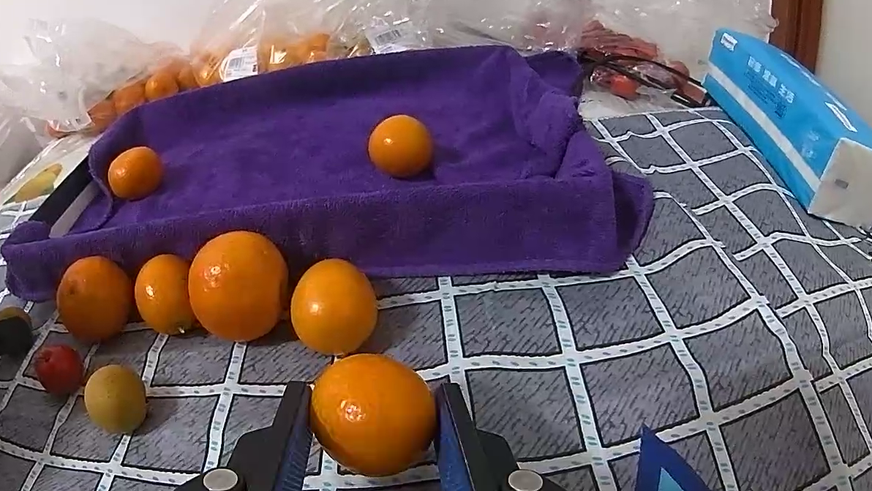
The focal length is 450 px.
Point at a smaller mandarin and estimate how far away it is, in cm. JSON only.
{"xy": [399, 144], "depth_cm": 22.5}
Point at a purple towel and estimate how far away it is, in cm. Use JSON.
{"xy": [268, 154], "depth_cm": 28.9}
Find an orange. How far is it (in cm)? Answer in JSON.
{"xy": [374, 415], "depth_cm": 10.1}
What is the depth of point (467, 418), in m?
0.096
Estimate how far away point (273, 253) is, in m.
0.171
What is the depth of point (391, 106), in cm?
31.3
